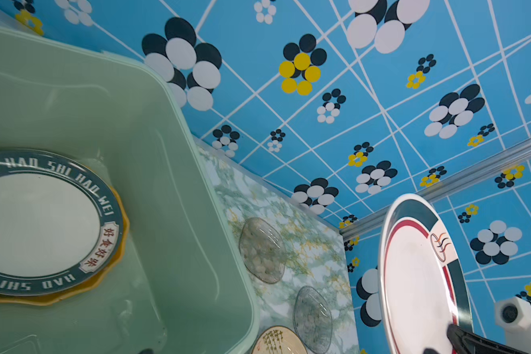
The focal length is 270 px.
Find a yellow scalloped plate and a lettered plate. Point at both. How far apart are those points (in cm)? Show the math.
Yellow scalloped plate: pixel (27, 300), depth ≈ 30.8 cm
Lettered plate: pixel (27, 222), depth ≈ 33.9 cm
Gap in the image plane ≈ 8.8 cm
Depth gap = 33.9 − 30.8 = 3.1 cm
Distance = √(gap in the image plane² + depth gap²) = √(8.8² + 3.1²) = 9.3 cm
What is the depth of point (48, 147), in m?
0.376
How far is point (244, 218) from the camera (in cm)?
66.7
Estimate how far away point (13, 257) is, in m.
0.315
